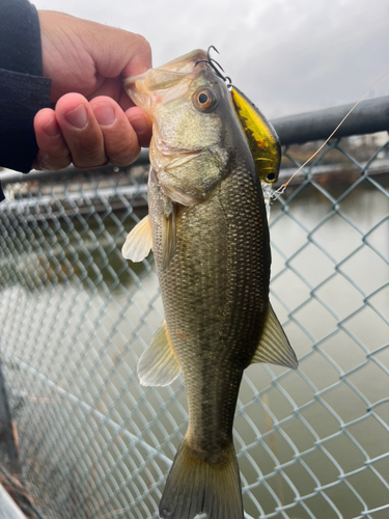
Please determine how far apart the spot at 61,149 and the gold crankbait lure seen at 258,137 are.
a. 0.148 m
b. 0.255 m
a

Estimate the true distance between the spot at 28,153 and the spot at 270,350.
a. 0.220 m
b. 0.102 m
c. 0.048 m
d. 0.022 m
a

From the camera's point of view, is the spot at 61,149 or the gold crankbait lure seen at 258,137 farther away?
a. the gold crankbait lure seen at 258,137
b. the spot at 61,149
b

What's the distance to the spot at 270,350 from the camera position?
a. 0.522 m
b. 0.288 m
b

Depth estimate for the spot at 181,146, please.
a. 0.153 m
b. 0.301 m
b

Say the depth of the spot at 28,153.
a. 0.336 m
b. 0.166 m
a

